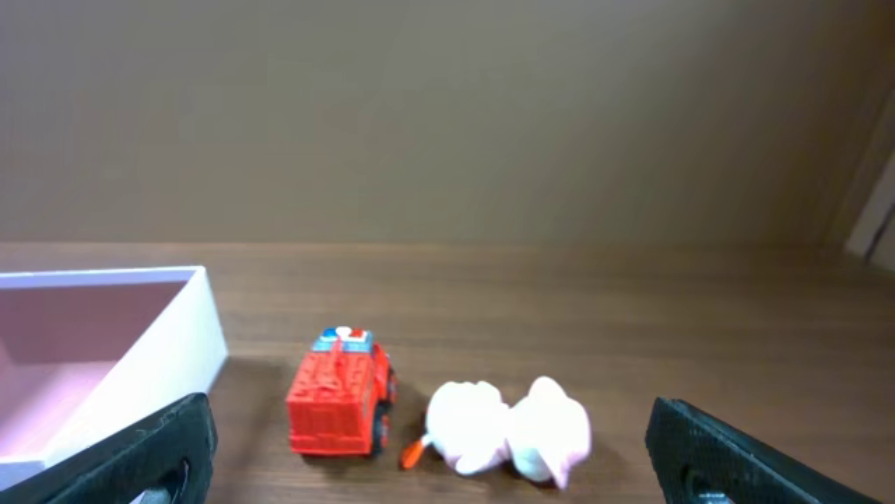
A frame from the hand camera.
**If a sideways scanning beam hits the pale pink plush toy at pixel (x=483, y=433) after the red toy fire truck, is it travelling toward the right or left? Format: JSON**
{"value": "right"}

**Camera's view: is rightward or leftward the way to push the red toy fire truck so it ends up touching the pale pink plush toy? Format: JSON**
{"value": "rightward"}

